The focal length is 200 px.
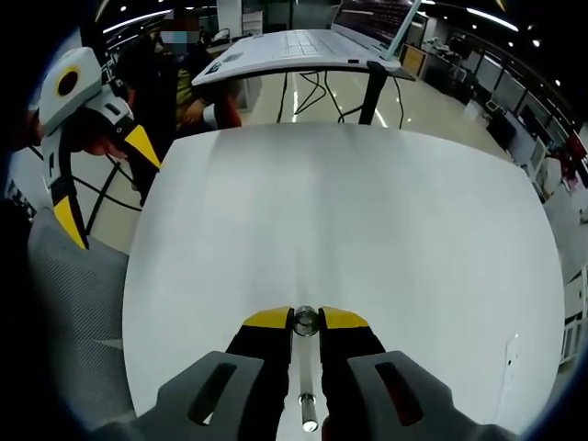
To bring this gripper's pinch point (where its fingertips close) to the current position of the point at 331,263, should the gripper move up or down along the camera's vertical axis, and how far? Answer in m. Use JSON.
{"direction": "up", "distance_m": 0.021}

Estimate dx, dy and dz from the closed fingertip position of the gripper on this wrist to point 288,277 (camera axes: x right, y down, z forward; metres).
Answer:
(-0.017, -0.008, 0.068)

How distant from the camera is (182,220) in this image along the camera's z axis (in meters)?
0.221

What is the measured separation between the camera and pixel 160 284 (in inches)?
7.11

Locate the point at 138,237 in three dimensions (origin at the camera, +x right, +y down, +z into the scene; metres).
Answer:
(-0.237, 0.019, 0.208)

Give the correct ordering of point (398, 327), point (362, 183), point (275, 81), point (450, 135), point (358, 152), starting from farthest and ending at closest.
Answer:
point (275, 81) → point (450, 135) → point (358, 152) → point (362, 183) → point (398, 327)

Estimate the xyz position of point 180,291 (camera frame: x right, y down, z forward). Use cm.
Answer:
(-13.7, 7.6, 17.9)

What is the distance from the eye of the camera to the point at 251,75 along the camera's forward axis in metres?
0.177

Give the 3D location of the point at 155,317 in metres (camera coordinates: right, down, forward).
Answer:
(-0.172, 0.109, 0.161)

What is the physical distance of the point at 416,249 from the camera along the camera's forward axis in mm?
210

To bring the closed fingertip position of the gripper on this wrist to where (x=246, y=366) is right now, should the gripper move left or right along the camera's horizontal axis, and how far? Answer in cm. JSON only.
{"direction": "left", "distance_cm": 2.3}

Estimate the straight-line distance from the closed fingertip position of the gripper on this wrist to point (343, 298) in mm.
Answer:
71

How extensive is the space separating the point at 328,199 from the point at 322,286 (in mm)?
107

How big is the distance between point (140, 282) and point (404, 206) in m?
0.369

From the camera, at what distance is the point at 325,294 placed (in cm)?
18.6

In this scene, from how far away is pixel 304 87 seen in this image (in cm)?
205.8

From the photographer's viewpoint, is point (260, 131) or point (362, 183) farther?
point (260, 131)

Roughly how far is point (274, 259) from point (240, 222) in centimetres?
6.2

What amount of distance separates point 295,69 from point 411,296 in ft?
0.966

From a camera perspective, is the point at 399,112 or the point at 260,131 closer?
the point at 260,131

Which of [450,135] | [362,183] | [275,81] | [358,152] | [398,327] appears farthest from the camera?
[275,81]

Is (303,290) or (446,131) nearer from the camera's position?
(303,290)

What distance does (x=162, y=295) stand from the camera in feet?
0.573

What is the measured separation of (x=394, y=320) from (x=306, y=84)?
2.750 meters

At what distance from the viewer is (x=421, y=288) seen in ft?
0.613

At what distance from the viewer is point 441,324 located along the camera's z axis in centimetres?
16.3

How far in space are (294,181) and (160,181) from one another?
0.742 ft
